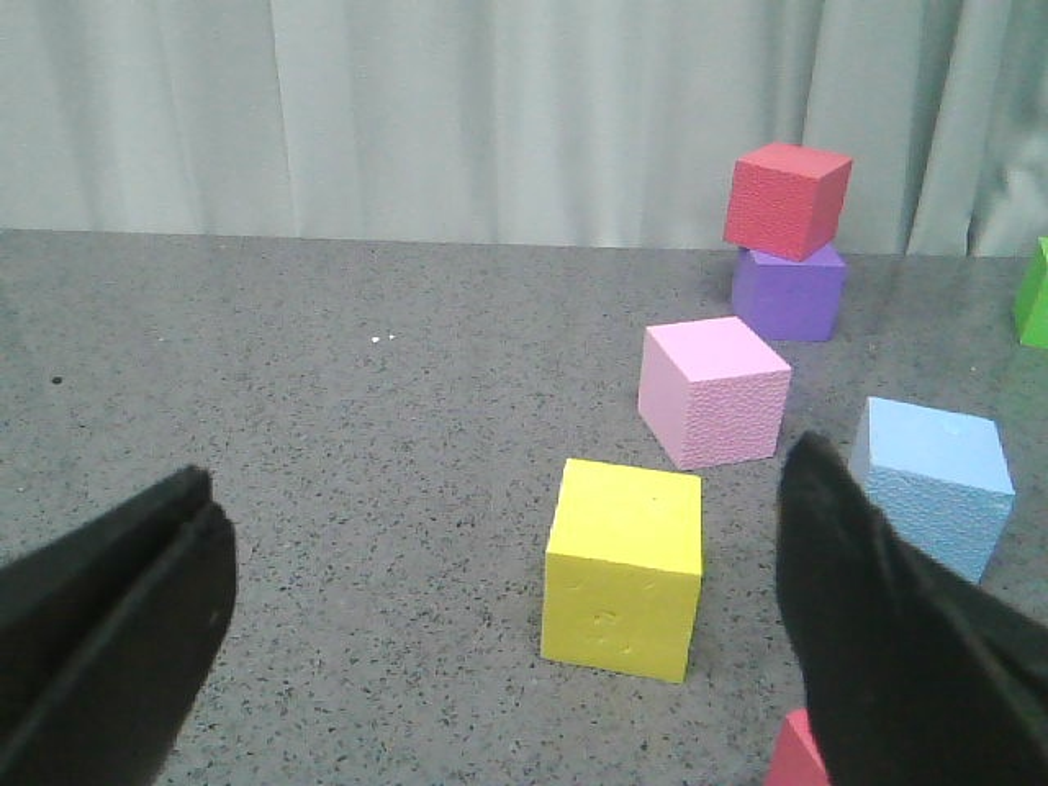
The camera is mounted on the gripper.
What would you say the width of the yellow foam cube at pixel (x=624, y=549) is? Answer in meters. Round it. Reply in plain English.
From the image, the width of the yellow foam cube at pixel (x=624, y=549) is estimated at 0.06 meters.

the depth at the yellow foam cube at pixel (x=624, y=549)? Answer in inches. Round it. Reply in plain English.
The yellow foam cube at pixel (x=624, y=549) is at a depth of 12 inches.

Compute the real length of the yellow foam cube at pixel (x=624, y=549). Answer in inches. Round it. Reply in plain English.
The overall length of the yellow foam cube at pixel (x=624, y=549) works out to 3 inches.

